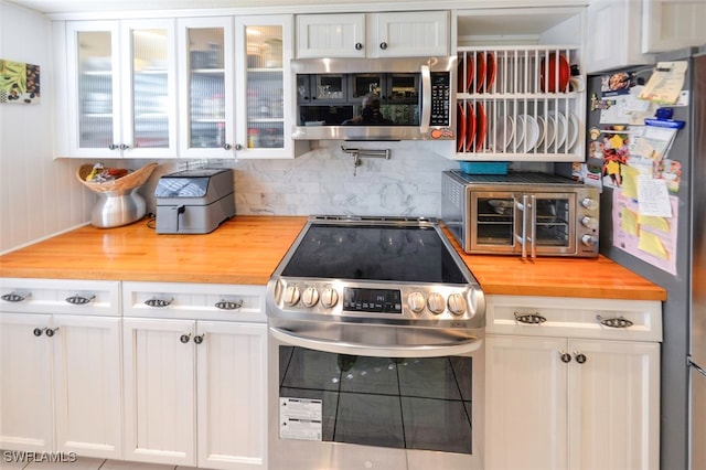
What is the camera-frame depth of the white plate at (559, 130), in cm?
191.0
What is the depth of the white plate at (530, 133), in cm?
194.8
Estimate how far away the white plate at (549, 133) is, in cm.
193.4
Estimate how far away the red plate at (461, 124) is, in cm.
192.8
